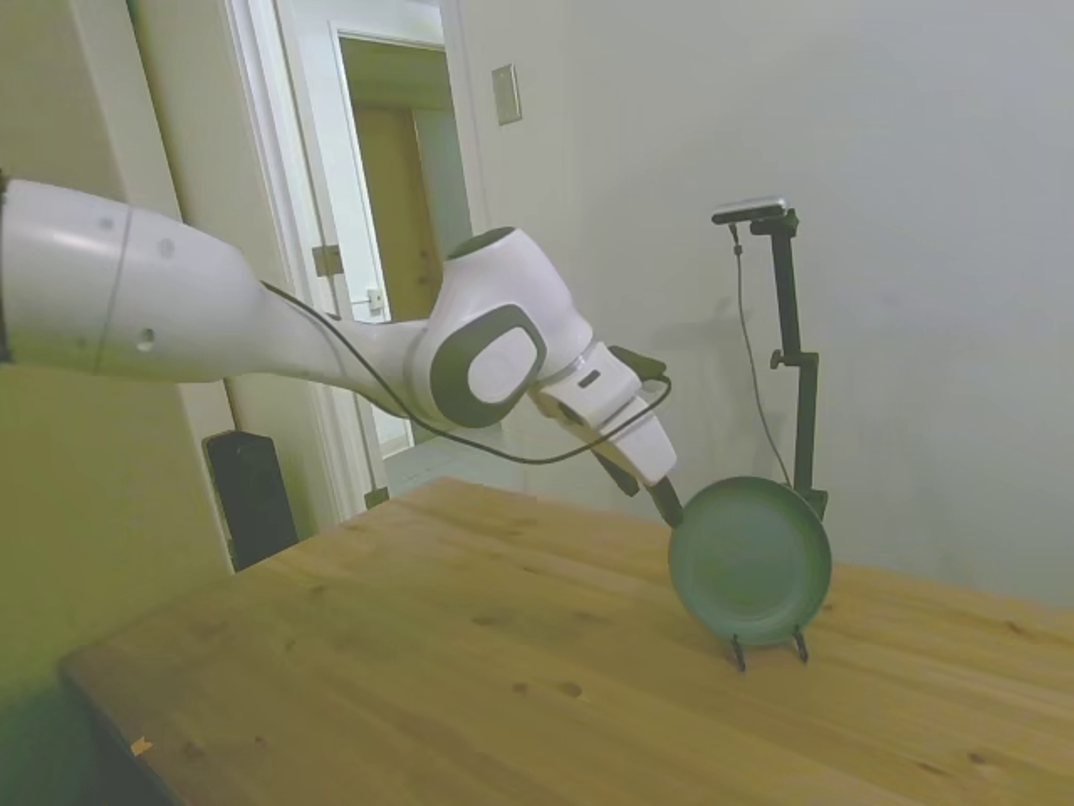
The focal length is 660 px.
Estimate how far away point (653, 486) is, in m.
0.650
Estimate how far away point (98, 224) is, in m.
0.380
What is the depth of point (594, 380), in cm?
58.8
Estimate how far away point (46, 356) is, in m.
0.390
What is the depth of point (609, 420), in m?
0.582
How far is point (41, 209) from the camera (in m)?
0.367
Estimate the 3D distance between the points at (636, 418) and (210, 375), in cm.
33.8
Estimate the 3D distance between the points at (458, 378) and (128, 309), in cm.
22.6
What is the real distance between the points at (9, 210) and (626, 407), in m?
0.444
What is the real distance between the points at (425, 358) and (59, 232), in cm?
24.9
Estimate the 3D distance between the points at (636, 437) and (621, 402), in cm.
3.4
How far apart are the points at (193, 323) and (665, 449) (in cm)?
38.6
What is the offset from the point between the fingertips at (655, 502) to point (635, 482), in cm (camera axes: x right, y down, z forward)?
-1.7, -1.8, 3.2
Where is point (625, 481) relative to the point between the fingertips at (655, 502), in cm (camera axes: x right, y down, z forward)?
-3.0, -2.1, 2.6
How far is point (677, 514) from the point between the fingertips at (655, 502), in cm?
4.9
